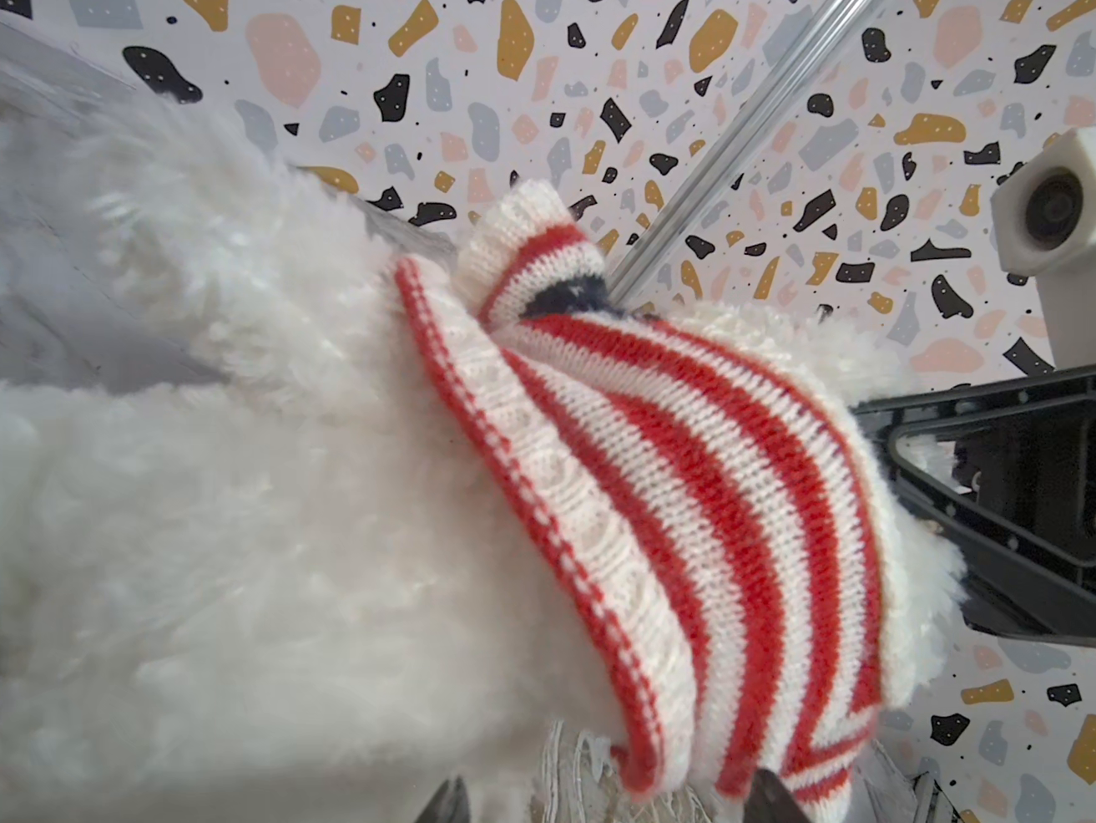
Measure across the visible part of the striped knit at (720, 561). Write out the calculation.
Real size ≈ 16.1 cm
Opposite edges: (540, 183), (842, 815)
Size in pixels = √((842 - 540)² + (815 - 183)²) = 700 px
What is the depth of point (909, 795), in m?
0.581
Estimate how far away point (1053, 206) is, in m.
0.173
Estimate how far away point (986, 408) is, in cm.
15.0
